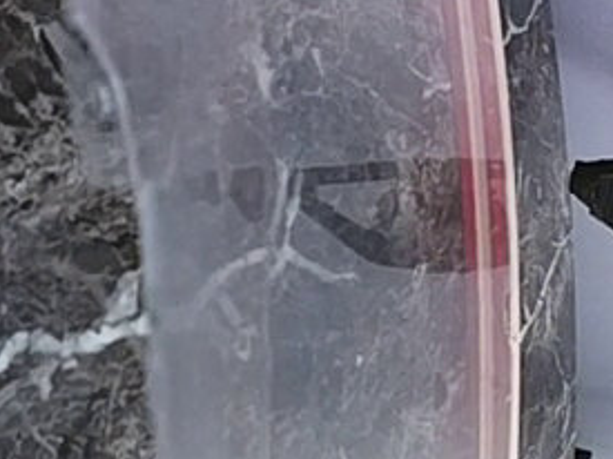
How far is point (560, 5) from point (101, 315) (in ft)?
1.745

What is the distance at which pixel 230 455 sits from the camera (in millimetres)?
183

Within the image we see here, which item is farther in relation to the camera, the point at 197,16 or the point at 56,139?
the point at 197,16

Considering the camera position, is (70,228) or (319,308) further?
(319,308)

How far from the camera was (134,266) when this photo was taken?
157mm

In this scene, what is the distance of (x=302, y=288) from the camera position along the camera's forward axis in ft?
0.692

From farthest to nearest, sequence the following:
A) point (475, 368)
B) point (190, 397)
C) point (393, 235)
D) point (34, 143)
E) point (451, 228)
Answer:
point (475, 368), point (451, 228), point (393, 235), point (190, 397), point (34, 143)

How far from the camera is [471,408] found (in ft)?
1.098

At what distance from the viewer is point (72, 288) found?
142mm

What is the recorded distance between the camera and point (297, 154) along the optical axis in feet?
0.689

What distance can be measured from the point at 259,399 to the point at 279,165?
0.061 meters

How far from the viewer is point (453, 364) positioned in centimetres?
31.5

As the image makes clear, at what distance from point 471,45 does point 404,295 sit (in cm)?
12.5

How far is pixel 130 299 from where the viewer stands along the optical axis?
0.156 m

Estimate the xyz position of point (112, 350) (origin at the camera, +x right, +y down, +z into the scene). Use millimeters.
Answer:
(-39, 25, 151)

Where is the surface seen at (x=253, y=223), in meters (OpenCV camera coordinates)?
(-0.013, -0.001, 0.192)

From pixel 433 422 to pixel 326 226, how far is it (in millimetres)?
117
